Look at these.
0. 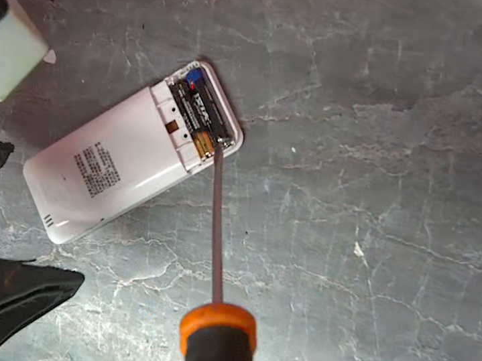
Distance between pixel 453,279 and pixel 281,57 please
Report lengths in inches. 5.7
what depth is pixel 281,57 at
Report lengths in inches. 10.3
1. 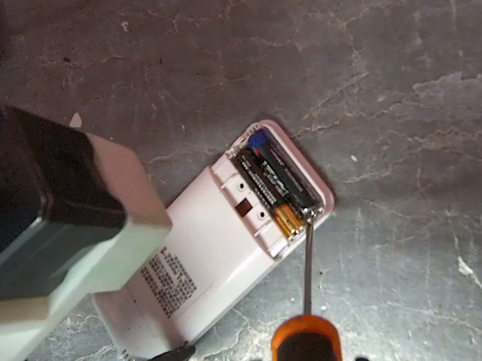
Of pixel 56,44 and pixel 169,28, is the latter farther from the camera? No.
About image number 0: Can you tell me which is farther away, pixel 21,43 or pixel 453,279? pixel 453,279
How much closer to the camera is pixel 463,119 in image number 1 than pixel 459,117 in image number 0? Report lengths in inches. 3.2
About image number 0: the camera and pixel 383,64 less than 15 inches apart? Yes.
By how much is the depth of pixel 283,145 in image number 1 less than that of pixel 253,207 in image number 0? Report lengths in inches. 2.6
